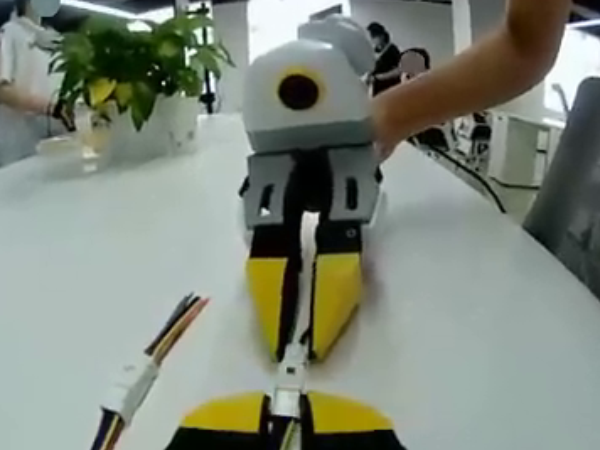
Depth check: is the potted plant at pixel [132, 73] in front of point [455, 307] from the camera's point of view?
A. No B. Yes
A
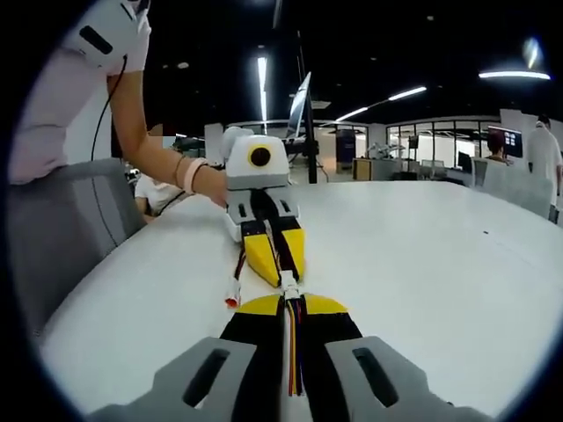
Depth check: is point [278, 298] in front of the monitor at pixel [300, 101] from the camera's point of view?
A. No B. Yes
B
